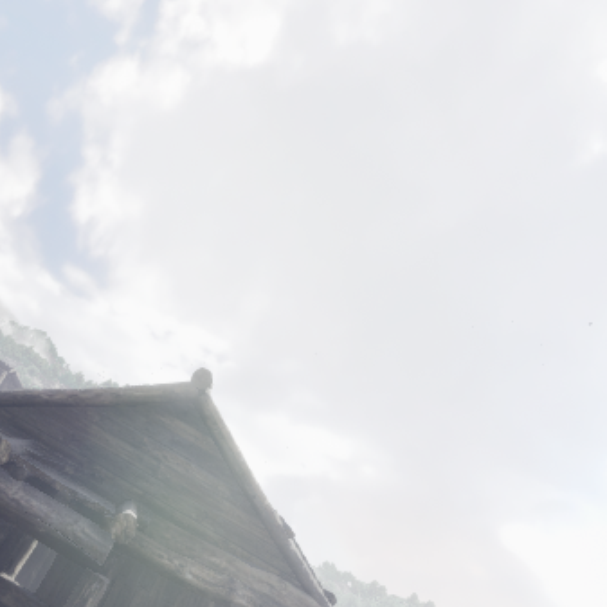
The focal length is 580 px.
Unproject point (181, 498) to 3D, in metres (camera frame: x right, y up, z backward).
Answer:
(-2.51, -3.74, -11.31)

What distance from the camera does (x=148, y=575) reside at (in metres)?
10.6

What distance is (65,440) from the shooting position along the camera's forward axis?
1099 cm

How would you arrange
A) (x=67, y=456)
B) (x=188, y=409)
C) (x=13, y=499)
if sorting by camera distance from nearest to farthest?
(x=13, y=499) → (x=67, y=456) → (x=188, y=409)

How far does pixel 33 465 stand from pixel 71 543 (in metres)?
1.35

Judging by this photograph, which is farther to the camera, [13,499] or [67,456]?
[67,456]

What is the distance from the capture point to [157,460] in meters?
11.4

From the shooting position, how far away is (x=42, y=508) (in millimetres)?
8399

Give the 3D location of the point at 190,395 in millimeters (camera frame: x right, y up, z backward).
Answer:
(-2436, -1828, -11709)

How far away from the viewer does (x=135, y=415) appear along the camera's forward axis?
37.7 ft

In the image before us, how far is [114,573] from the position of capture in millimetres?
10171

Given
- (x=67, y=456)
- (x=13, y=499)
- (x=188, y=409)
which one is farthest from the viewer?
(x=188, y=409)

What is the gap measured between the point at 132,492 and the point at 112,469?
0.59 meters

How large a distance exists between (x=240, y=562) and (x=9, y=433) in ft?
16.5

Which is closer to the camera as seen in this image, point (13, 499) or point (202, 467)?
point (13, 499)

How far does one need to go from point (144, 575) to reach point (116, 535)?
2401 millimetres

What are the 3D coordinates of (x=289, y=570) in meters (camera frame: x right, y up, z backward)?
(-0.43, -5.02, -11.50)

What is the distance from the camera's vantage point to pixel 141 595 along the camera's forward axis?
10397 millimetres

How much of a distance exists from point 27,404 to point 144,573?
3878mm

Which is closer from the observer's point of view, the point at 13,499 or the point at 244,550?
the point at 13,499

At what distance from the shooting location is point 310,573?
11.6 metres

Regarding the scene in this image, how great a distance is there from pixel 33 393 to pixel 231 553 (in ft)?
16.2

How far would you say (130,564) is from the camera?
34.6 ft
